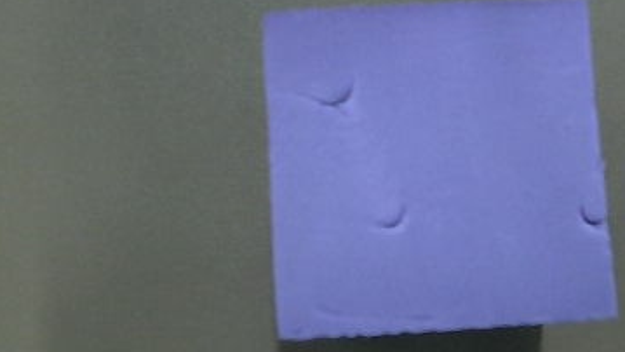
The purple block less wide than 3 centimeters? Write 1 for yes and 0 for no. Answer: 0
Let me know the depth of the purple block. Answer: 14.7 centimeters
